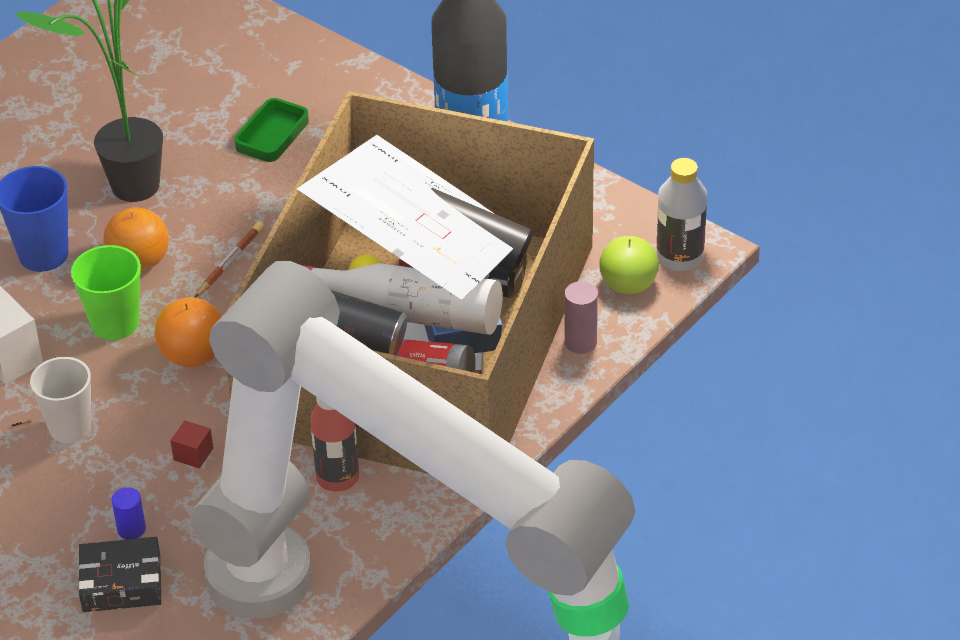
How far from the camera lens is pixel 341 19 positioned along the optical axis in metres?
4.804

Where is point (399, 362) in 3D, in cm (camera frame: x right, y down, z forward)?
(-8.5, 4.5, 267.8)

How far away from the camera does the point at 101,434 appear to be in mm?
2841

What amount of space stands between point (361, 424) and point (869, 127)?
238.7 centimetres

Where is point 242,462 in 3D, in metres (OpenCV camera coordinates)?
(-0.233, 0.140, 2.499)

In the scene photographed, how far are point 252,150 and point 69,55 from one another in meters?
0.327

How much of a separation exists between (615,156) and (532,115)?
18.5cm

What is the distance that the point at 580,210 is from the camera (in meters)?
2.930

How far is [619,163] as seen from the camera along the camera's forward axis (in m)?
4.499

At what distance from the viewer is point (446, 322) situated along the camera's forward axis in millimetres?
2784

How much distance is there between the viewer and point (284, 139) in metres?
3.167

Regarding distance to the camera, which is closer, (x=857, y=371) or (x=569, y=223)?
(x=569, y=223)

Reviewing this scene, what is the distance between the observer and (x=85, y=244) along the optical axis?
3062mm

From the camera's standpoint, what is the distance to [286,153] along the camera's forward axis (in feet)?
10.407

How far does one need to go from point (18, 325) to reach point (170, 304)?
0.562 feet

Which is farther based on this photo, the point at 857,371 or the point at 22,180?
the point at 857,371

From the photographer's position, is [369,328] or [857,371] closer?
[369,328]
